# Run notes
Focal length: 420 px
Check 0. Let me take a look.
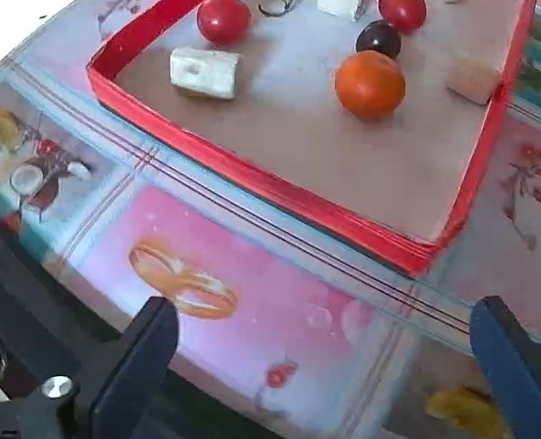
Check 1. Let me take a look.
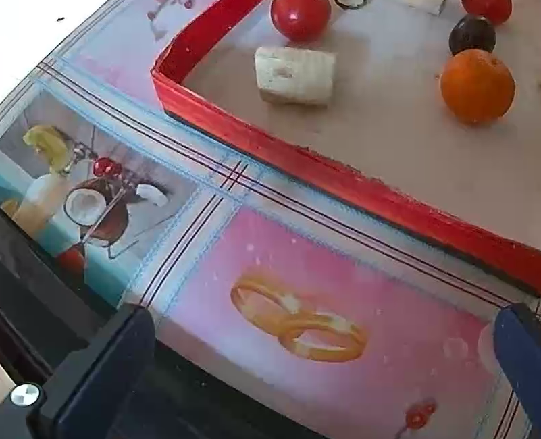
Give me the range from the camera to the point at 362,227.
16.3 centimetres
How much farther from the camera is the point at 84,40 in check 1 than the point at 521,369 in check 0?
14.8 centimetres
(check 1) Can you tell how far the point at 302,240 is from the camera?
16.3 centimetres
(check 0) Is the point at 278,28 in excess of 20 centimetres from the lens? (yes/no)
yes
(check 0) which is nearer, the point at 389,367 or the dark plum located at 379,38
the point at 389,367
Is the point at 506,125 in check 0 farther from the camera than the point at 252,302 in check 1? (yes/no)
yes
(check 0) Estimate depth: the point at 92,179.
19.6 centimetres
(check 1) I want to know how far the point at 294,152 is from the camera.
14.7 centimetres
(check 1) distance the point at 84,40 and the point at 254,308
19.4 centimetres
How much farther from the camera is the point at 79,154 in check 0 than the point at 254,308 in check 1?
5.1 centimetres
